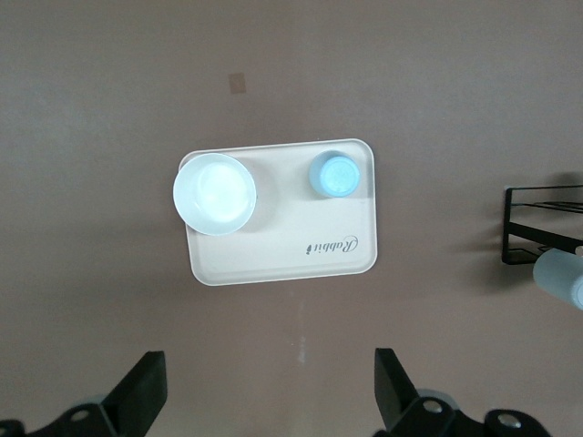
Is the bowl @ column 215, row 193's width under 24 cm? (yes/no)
yes
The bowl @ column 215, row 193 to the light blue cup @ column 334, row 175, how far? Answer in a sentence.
Measured point to point, the bowl @ column 215, row 193 and the light blue cup @ column 334, row 175 are 19.1 cm apart.
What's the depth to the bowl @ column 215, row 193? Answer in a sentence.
The image puts the bowl @ column 215, row 193 at a depth of 54.7 cm.
